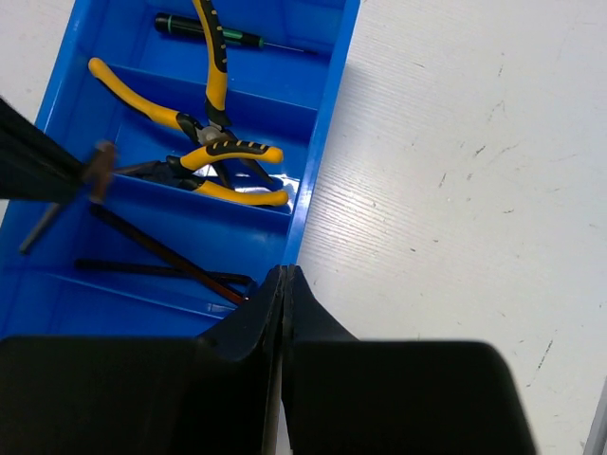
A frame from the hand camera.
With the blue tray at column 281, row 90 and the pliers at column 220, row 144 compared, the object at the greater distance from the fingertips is the blue tray.
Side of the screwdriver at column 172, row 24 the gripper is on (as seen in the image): right
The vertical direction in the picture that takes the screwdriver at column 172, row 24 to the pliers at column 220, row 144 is down.
